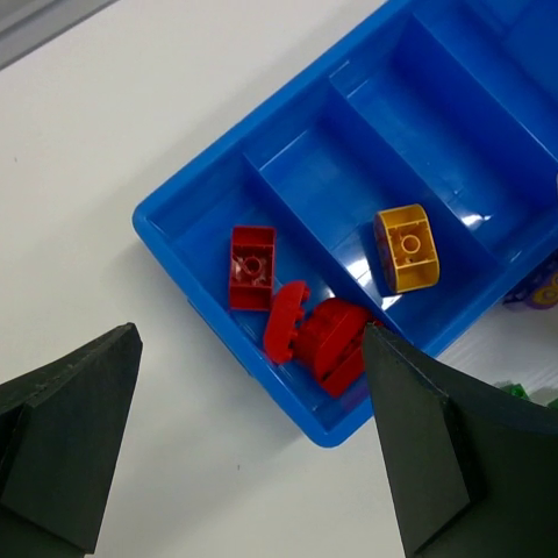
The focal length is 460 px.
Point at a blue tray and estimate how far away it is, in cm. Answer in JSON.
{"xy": [452, 107], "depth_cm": 36.3}
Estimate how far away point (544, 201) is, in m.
0.348
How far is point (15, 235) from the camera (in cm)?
37.8
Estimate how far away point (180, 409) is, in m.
0.359
